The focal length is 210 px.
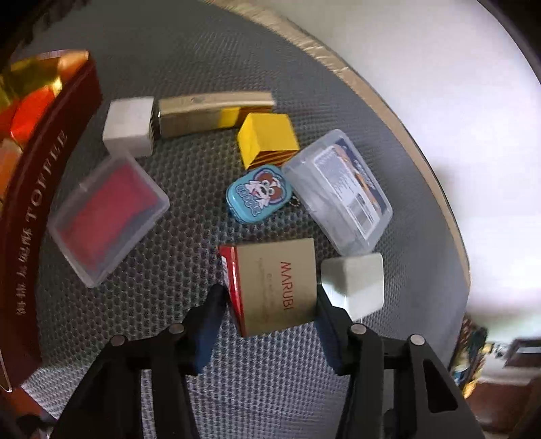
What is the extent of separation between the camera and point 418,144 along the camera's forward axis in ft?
0.982

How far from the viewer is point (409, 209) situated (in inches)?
9.45

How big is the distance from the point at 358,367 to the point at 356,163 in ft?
0.489

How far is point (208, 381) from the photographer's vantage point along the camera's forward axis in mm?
123

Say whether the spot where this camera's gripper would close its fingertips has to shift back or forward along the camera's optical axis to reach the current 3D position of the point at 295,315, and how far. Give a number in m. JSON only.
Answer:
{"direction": "back", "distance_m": 0.034}

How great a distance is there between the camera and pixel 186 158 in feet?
0.445

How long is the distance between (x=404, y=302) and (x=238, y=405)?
0.743 ft

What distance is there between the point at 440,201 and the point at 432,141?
117 mm

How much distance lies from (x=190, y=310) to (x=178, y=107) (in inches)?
4.77

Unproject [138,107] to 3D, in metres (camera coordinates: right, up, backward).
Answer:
(-0.083, 0.079, -0.096)

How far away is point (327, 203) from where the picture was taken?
141mm

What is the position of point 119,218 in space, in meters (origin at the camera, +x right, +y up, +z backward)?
(-0.090, 0.008, -0.103)

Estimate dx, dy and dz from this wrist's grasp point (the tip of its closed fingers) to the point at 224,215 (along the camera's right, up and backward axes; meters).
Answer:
(-0.031, 0.046, -0.013)

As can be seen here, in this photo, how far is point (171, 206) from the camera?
0.423ft

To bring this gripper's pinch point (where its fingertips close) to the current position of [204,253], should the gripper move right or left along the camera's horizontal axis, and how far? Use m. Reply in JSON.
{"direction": "left", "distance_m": 0.043}

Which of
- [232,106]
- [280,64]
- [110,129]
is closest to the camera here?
[110,129]

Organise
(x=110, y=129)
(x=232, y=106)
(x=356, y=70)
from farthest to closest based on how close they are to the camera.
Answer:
(x=356, y=70) > (x=232, y=106) > (x=110, y=129)

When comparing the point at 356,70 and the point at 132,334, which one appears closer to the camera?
the point at 132,334

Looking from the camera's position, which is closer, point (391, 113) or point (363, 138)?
point (363, 138)

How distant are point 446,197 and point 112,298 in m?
0.564

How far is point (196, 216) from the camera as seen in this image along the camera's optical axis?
135 mm

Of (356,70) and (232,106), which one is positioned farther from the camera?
(356,70)

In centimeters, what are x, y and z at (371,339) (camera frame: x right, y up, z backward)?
(4.0, -4.2, -6.6)

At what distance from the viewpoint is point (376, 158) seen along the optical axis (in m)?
0.222

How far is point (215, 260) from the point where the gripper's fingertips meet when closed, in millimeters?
39

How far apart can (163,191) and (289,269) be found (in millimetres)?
93

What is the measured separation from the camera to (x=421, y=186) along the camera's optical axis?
268 millimetres
